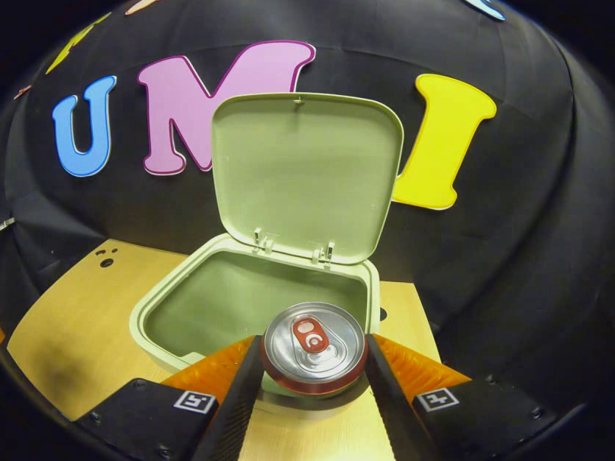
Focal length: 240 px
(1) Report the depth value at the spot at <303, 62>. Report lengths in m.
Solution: 0.284 m.
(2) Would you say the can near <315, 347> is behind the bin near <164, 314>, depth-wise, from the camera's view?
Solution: No.
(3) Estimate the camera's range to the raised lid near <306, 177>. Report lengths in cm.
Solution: 23.2 cm.
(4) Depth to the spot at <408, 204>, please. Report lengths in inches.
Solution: 17.0 in.
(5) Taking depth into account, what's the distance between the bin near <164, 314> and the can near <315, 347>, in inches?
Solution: 6.4 in.
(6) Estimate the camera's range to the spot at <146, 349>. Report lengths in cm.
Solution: 12.5 cm.
